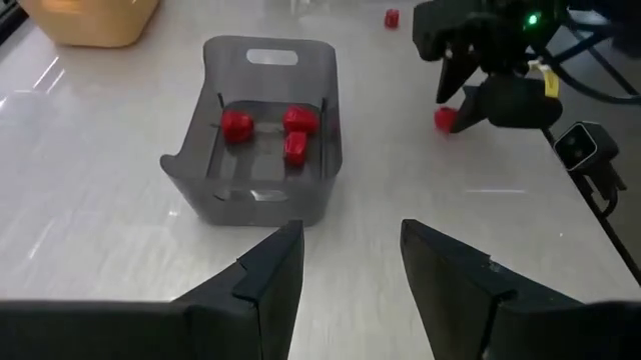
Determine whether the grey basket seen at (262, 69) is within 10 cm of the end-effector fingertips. nope
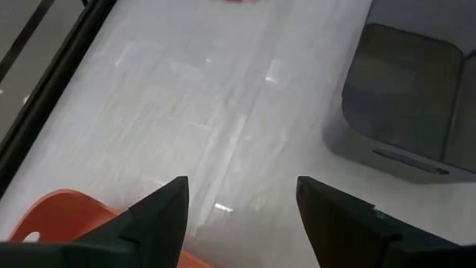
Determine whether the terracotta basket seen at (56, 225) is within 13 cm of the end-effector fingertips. nope
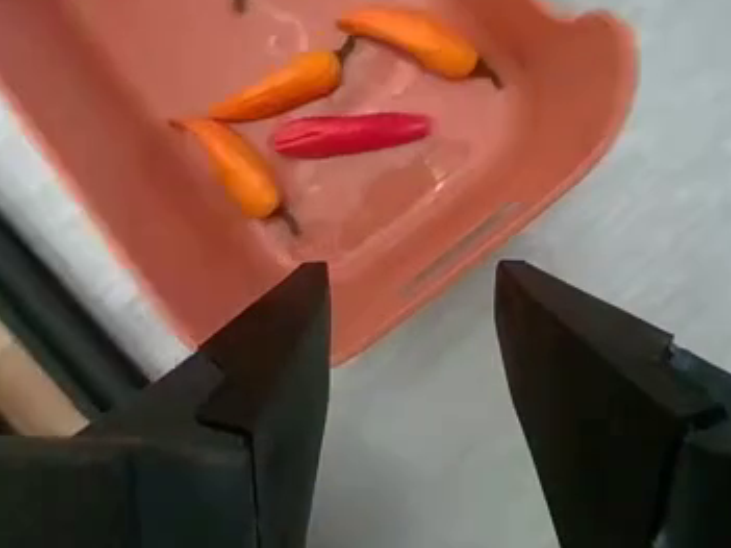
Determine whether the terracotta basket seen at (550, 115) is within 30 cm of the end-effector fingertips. yep
